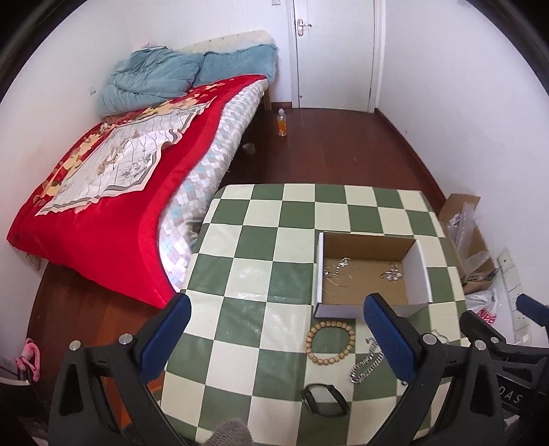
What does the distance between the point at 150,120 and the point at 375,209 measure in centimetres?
125.8

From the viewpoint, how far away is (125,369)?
0.05 m

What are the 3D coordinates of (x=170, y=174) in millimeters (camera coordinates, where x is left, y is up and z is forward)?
(289, 157, 507)

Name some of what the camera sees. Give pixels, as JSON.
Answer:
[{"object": "wooden bead bracelet", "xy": [330, 343]}, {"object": "black band", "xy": [324, 398]}]

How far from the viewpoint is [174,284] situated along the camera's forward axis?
0.46m

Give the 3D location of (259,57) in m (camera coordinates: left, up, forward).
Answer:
(0.147, 1.561, 1.391)

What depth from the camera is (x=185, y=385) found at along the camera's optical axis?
0.814 feet

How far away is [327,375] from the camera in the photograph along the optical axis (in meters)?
0.26

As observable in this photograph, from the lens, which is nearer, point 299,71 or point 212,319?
point 212,319

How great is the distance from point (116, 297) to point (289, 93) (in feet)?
7.68

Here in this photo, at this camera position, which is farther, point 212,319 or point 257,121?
point 257,121

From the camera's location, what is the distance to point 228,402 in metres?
0.23

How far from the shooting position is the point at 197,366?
27.1cm

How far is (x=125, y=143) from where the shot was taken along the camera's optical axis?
2.585ft

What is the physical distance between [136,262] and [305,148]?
4.440ft

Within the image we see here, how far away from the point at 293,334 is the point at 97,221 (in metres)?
0.56

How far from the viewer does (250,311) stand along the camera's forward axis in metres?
0.33
